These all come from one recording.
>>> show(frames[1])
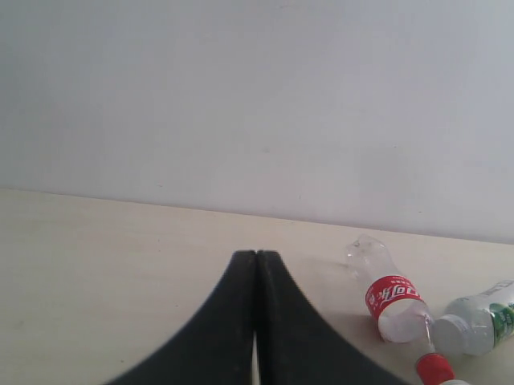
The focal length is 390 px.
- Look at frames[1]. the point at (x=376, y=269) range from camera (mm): 515
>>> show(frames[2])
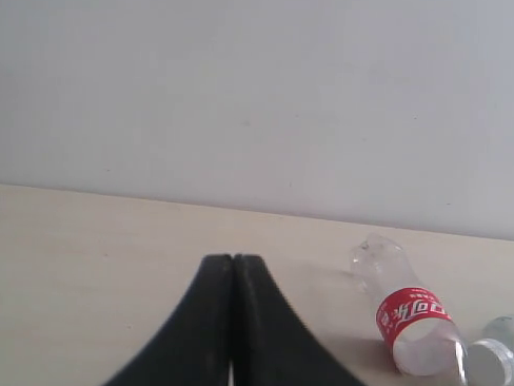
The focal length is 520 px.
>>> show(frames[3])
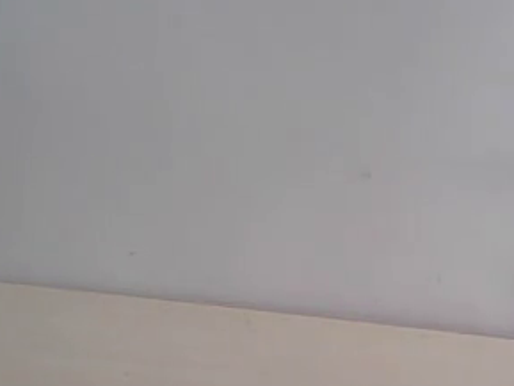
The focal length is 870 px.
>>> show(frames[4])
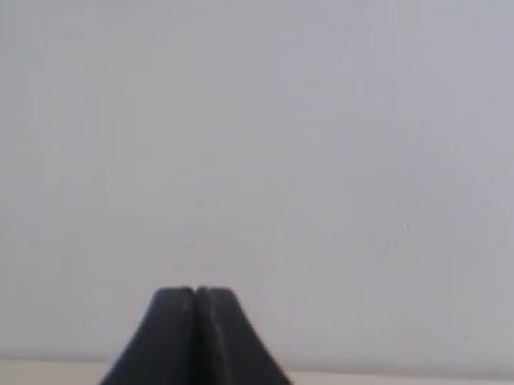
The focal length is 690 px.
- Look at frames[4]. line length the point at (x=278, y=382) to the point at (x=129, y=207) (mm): 590
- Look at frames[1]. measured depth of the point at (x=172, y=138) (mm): 650
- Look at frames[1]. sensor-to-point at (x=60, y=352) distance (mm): 369
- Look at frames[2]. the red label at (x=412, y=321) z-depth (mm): 455
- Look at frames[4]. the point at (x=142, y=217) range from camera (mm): 670
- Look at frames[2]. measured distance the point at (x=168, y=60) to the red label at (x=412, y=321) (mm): 399
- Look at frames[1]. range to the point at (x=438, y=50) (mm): 651
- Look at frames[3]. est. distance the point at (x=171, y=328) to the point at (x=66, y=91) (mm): 187
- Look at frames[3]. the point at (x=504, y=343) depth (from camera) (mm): 712
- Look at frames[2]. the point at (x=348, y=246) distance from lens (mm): 683
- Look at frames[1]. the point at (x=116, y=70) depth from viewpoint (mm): 605
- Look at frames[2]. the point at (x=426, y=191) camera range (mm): 767
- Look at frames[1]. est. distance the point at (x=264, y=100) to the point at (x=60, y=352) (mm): 441
